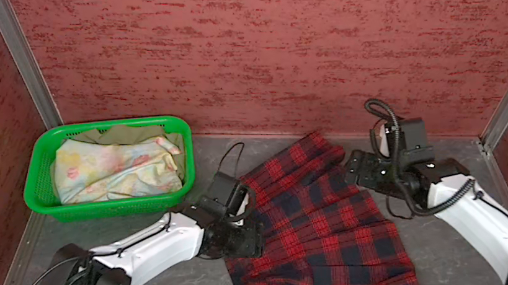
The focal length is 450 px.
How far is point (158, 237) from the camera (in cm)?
59.5
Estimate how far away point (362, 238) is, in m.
1.010
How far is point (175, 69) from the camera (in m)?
1.096
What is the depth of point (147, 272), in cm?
56.4
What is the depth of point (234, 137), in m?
1.267
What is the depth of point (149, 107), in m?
1.201
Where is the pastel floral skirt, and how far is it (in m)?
(135, 166), 1.068 m
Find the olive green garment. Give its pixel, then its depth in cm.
(115, 135), 113.2 cm
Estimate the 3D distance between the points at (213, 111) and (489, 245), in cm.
81.7
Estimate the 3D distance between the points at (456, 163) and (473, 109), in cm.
63.0
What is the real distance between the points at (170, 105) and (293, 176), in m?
0.383
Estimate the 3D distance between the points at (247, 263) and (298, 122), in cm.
45.2
